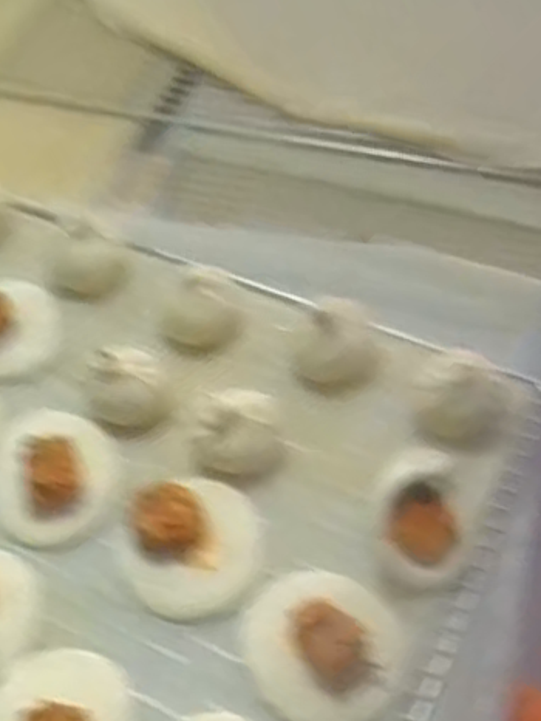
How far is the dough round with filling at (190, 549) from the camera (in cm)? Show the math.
Edge pixels: (117, 549), (264, 549)
Actual span ~ 8.7 cm
Span in pixels = 264 - 117 = 147 px
Focal length ~ 910 px
Depth = focal length * actual span / span in pixels = 910 * 8.7 / 147 = 53.9 cm
